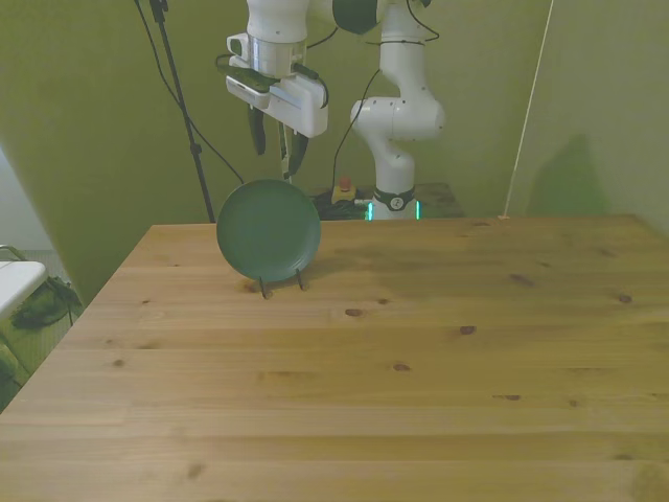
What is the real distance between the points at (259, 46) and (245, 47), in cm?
3.8
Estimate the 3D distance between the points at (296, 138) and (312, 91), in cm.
9.2
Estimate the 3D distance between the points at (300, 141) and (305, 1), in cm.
20.2
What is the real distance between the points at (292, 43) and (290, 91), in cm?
6.5
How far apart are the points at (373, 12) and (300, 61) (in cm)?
12.3
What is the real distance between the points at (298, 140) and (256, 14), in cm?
19.0
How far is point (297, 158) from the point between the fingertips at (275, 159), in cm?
6.0
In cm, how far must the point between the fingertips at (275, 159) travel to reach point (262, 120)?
7.0
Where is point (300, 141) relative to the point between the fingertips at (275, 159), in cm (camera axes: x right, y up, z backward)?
5.2, 1.4, 7.0
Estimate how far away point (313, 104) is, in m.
0.60
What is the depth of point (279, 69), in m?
0.59
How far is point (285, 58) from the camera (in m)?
0.58
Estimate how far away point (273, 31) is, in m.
0.56
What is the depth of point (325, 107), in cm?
61.8
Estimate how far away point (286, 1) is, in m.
0.53
